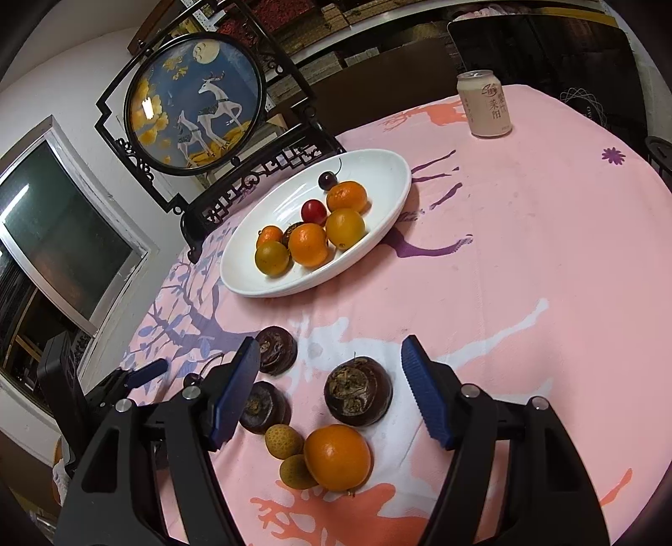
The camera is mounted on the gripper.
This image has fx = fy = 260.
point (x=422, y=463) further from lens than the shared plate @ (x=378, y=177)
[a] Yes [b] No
[b]
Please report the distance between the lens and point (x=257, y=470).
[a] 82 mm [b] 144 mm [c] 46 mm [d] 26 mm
[b]
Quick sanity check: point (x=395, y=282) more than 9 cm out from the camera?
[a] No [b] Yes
[b]
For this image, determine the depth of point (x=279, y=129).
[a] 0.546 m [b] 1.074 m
[b]
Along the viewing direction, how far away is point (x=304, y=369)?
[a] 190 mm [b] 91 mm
[a]
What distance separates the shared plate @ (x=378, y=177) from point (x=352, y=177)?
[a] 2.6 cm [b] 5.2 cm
[b]
